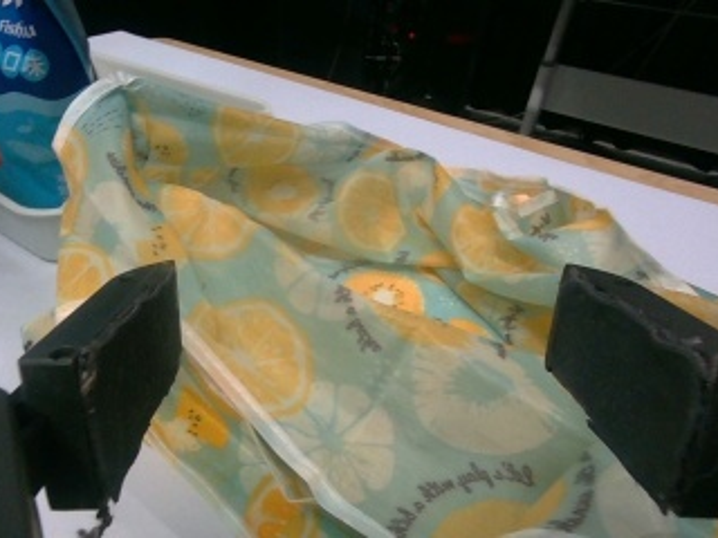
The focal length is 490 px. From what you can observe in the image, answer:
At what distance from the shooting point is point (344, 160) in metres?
0.291

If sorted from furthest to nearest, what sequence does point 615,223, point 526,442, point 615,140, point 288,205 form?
1. point 615,140
2. point 288,205
3. point 615,223
4. point 526,442

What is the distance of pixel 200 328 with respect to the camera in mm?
162

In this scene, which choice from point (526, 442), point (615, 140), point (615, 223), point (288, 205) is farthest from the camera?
point (615, 140)

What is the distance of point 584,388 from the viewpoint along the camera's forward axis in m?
0.091

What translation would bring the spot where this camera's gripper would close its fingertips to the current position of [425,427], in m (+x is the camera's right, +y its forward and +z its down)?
(0.022, 0.047, 0.045)

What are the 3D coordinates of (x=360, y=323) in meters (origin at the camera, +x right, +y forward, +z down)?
(0.000, 0.166, 0.019)

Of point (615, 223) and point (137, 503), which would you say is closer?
point (137, 503)

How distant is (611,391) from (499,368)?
81 millimetres

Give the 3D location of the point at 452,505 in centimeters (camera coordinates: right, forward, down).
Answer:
(2.7, 14.7, 7.0)

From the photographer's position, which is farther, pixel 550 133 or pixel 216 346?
pixel 550 133

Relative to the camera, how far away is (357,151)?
0.966 ft

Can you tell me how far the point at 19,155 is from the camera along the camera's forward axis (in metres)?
0.260

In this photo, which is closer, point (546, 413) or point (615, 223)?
point (546, 413)

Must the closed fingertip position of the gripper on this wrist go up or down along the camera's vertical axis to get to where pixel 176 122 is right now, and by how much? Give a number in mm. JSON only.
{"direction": "up", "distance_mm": 76}

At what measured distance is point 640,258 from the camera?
20.3 cm

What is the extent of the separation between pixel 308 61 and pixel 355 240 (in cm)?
147.8

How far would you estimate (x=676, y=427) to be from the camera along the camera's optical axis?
0.072 m

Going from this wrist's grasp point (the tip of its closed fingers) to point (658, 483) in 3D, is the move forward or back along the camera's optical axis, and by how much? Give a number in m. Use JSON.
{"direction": "back", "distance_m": 0.038}

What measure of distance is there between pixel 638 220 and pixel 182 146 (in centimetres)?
31.9

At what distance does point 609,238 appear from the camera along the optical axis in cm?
22.5

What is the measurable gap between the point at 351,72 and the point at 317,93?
4.373ft

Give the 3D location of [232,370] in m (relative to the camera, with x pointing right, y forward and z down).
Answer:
(-0.043, 0.162, 0.035)

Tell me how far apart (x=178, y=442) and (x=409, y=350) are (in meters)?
0.093

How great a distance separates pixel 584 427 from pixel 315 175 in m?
0.191

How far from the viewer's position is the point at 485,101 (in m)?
1.847

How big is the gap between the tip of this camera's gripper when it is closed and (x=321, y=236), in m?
0.172
